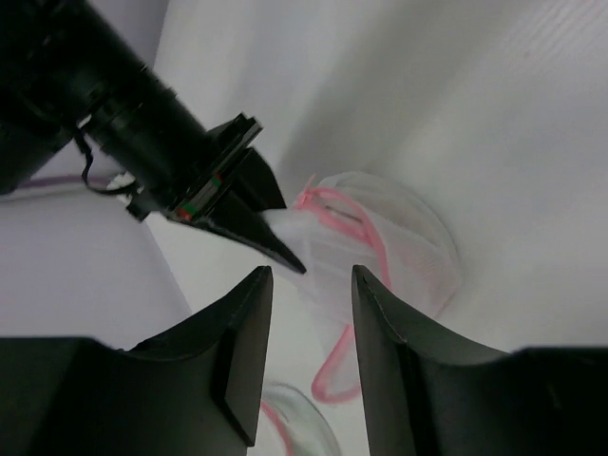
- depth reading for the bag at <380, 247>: 23 centimetres
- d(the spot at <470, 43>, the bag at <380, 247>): 16 centimetres
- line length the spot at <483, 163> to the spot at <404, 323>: 22 centimetres
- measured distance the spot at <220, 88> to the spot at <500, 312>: 40 centimetres
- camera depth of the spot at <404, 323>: 9 centimetres
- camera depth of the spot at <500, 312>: 28 centimetres
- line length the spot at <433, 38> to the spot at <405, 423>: 28 centimetres
